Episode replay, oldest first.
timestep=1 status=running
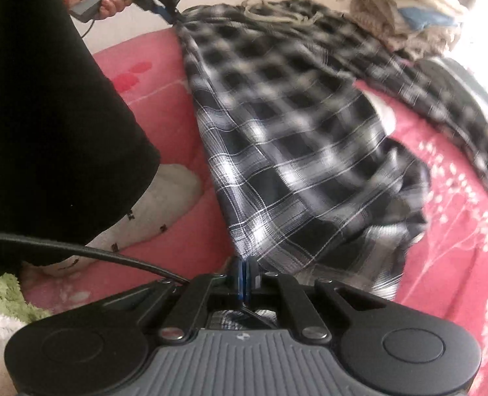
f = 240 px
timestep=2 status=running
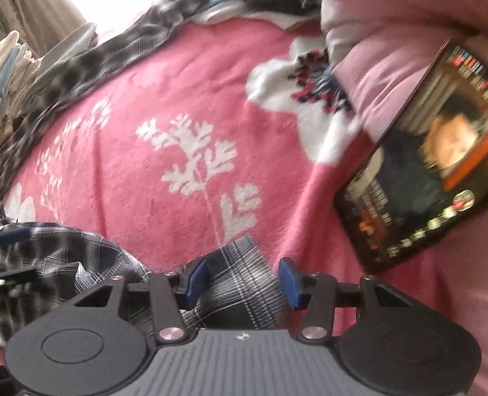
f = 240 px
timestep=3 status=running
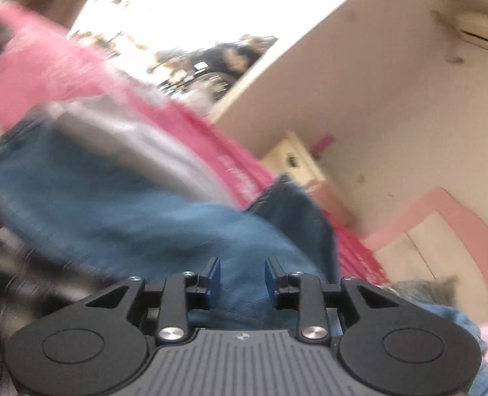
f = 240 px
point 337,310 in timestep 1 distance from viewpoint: 62 mm
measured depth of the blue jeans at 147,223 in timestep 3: 174 mm
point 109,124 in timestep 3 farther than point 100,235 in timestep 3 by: 80 mm
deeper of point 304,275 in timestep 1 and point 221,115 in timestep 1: point 221,115 in timestep 1
